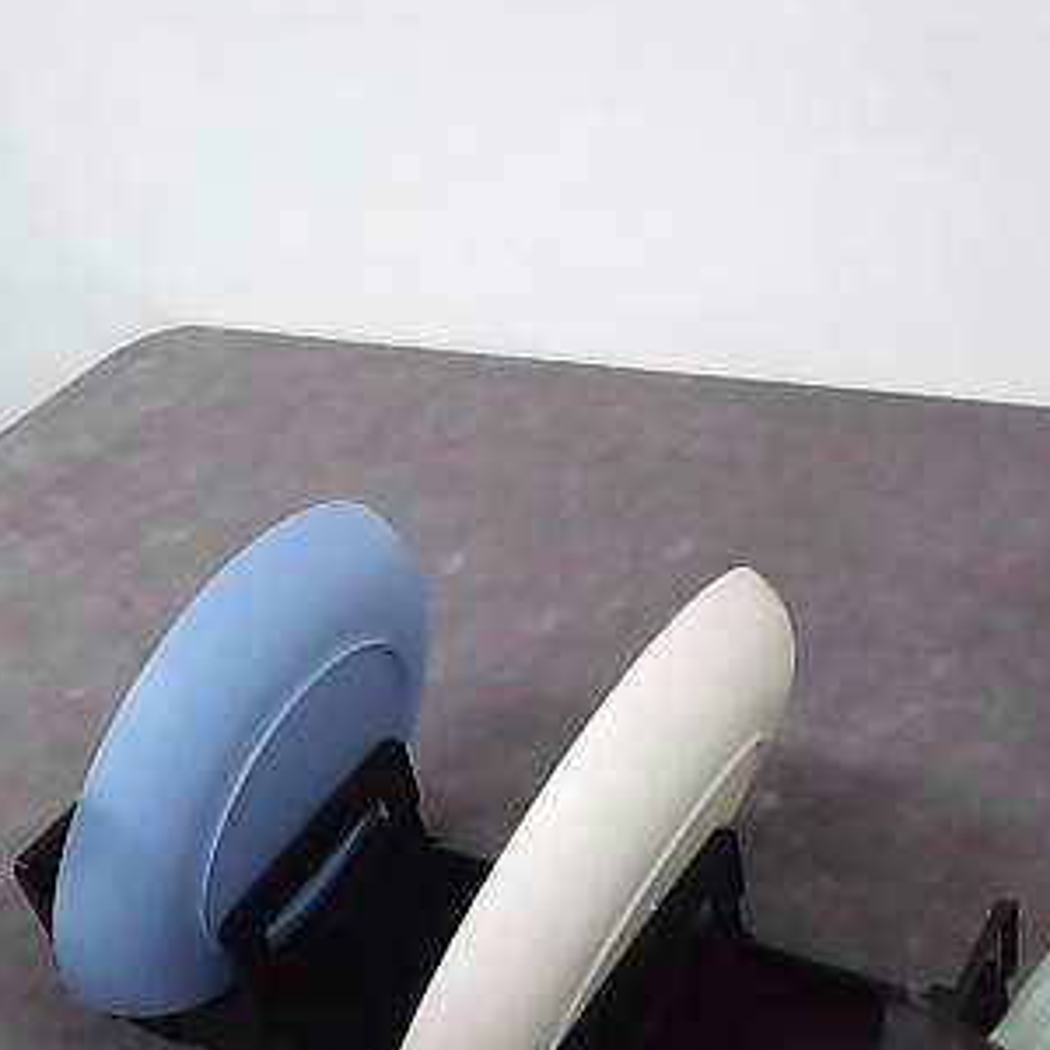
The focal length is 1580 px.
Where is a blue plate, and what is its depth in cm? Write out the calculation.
Location: (288, 670)
Edge pixels: (70, 982), (394, 538)
Span in the image = sqrt((394 - 70)**2 + (982 - 538)**2) = 550 px
True span ~ 18.3 cm
Distance from the camera = focal length * true span / span in the image = 1580 * 18.3 / 550 = 52.6 cm
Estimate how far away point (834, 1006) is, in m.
0.520
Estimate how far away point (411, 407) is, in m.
0.959
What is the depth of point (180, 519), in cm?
92.7
